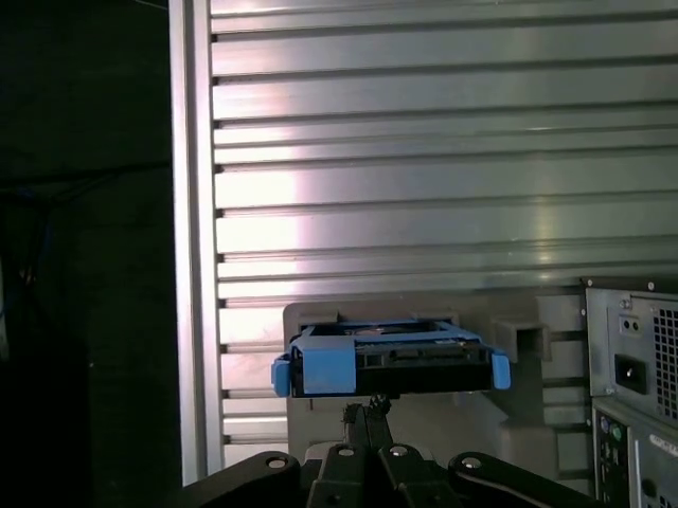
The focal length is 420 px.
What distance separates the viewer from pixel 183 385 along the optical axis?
0.36 metres

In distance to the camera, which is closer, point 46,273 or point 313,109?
point 313,109

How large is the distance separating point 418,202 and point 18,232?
126.0 cm

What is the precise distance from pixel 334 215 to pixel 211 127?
136 millimetres

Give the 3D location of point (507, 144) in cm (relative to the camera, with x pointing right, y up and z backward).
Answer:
(14.7, 10.0, -36.4)

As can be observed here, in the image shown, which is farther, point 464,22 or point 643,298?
point 464,22

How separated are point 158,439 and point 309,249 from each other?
3.465 feet

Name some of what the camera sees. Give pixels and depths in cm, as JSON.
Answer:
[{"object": "disk", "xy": [387, 365], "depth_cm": 21.0}]

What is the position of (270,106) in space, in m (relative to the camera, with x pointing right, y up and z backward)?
(-0.061, 0.135, -0.370)

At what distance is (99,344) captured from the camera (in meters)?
1.17

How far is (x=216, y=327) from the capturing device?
1.204ft

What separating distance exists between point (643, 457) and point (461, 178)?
0.24 metres

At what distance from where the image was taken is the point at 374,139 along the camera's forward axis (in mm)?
367

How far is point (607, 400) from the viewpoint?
0.34 metres

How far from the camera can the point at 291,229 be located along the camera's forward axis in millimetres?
368

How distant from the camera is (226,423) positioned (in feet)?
1.20

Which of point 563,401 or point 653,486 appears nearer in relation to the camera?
point 653,486

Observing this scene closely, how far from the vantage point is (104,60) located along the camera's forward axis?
1.21m
